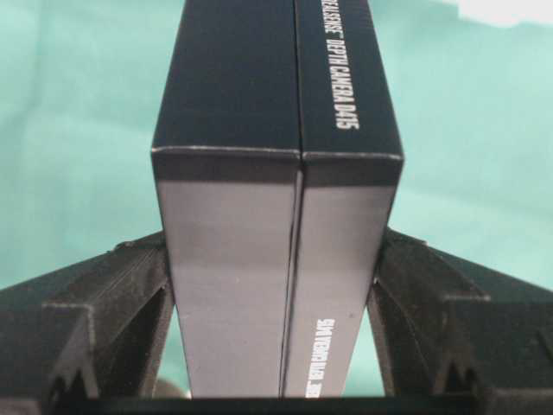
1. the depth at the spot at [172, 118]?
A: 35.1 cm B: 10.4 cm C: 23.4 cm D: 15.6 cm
B
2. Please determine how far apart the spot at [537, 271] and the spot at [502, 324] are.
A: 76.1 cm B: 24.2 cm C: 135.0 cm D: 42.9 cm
D
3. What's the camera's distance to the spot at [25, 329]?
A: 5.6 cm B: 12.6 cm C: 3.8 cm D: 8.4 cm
D
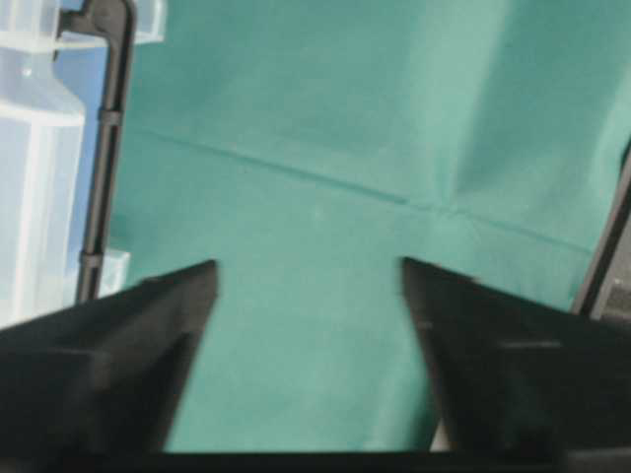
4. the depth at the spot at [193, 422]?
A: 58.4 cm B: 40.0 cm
B
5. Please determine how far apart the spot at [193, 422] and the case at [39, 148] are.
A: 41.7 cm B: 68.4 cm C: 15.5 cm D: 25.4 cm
D
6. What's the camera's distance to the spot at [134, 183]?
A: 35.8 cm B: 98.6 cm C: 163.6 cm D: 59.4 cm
A
